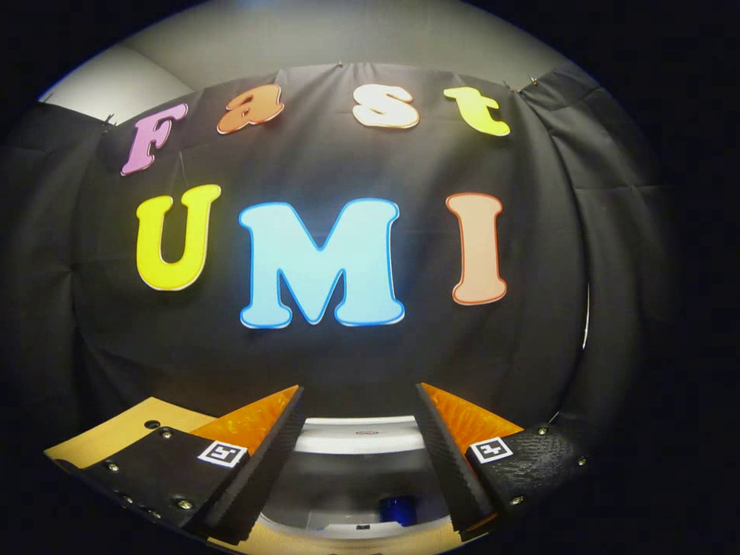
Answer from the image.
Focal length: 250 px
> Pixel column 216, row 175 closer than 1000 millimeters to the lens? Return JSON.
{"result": true}
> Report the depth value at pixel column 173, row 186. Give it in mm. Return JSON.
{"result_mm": 459}
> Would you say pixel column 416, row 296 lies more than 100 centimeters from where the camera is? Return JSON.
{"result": false}
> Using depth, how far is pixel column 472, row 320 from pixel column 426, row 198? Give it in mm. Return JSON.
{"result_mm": 341}
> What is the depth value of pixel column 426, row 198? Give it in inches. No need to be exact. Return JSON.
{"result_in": 21}
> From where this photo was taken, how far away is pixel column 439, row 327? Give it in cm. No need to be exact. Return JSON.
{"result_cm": 53}
